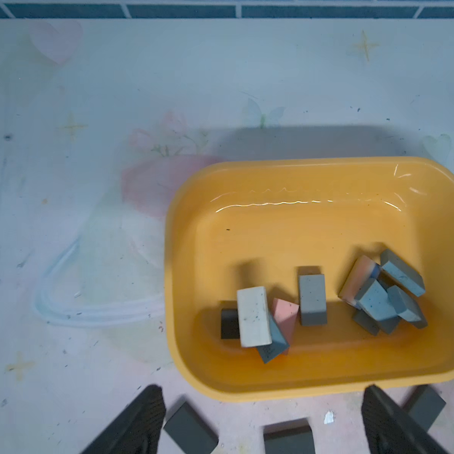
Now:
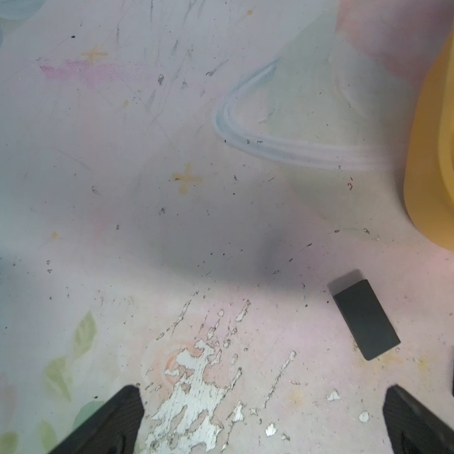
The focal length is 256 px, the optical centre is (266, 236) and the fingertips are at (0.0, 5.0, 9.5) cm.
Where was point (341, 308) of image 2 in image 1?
[171, 434]
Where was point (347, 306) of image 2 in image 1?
[175, 431]
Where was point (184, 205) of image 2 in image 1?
[24, 390]
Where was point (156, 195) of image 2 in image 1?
out of view
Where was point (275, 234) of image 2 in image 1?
[110, 388]
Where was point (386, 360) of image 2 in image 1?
out of view
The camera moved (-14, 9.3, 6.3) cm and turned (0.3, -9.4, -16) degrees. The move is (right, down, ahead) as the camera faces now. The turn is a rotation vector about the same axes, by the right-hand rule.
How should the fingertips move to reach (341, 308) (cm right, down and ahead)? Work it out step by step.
Same point in image 1: (171, 434)
Lens distortion: small
With the camera's turn undone = (171, 434) rotated by (-0.3, 9.4, 16) degrees = (168, 398)
Shift in x = 168 - 341 = -173 px
Pixels from centre = 168 - 266 = -98 px
Depth = (focal length × move right - pixels from centre × move ahead) / shift = (256 × (-14) - (-98) × 6.3) / (-173) = (-3584 - (-617.4)) / (-173) = -2966.6 / (-173) = 17.1 cm
Right of the camera ≈ 5.0 cm
Down from the camera ≈ 4.5 cm
Offset = (right, down, depth) - fingertips = (5.0, 4.5, 17.1) - (0.0, 5.0, 9.5) = (5.0, -0.5, 7.6) cm
If I closed now, would that point be between the fingertips? no
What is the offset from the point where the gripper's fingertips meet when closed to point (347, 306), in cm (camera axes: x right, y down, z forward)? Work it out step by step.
Same point in image 1: (175, 431)
Lens distortion: small
With the camera's turn undone = (175, 431) rotated by (-0.3, 9.4, 16) degrees = (173, 396)
Shift in x = 173 - 347 = -174 px
Pixels from centre = 173 - 266 = -93 px
Depth = (focal length × move right - pixels from centre × move ahead) / shift = (256 × (-14) - (-93) × 6.3) / (-174) = (-3584 - (-585.9)) / (-174) = -2998.1 / (-174) = 17.2 cm
Right of the camera ≈ 5.5 cm
Down from the camera ≈ 4.4 cm
Offset = (right, down, depth) - fingertips = (5.5, 4.4, 17.2) - (0.0, 5.0, 9.5) = (5.5, -0.6, 7.7) cm
If I closed now, would that point be between the fingertips? no
